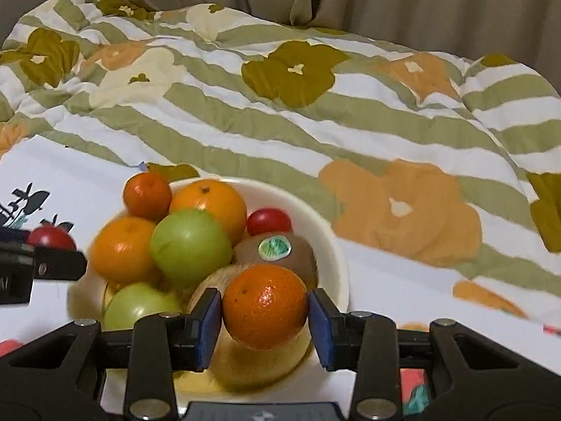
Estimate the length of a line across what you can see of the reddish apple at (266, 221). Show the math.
Real size ≈ 3.3 cm
Endpoints: (246, 223), (290, 219)
Size in pixels = √((290 - 246)² + (223 - 219)²) = 44 px
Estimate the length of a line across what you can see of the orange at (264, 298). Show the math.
Real size ≈ 3.2 cm
Endpoints: (264, 264), (264, 349)
Size in pixels = 349 - 264 = 85 px
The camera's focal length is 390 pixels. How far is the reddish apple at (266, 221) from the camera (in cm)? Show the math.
Depth = focal length · real size / size in pixels = 390 · 3.3 / 44 = 29.2 cm
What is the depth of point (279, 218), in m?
0.296
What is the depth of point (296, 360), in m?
0.201
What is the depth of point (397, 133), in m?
0.683
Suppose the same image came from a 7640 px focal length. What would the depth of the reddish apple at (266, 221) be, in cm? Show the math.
Depth = focal length · real size / size in pixels = 7640 · 3.3 / 44 = 573.0 cm
